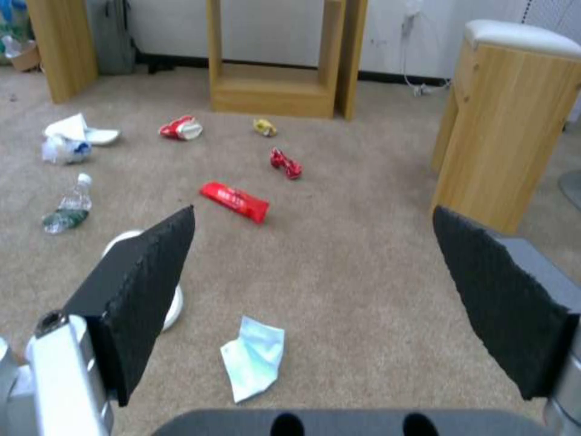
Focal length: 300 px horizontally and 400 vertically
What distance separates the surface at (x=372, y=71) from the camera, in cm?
199.1 cm
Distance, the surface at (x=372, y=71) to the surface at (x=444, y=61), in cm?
50.2 cm
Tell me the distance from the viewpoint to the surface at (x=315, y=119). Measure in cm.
140.8 cm
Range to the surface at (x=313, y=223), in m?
0.845 m
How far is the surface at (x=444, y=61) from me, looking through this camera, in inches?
78.3 in
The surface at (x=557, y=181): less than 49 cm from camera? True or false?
false
